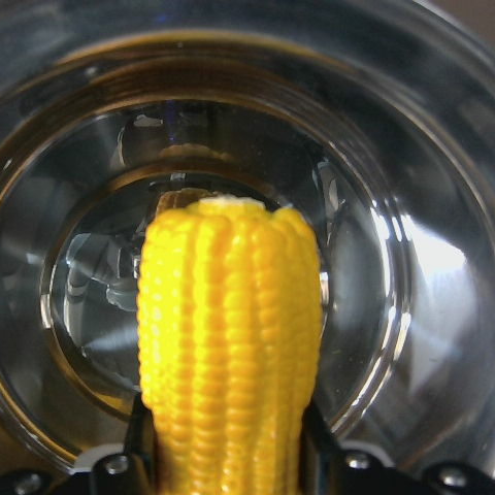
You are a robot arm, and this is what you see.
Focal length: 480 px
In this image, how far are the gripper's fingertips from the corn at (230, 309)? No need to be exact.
5 centimetres
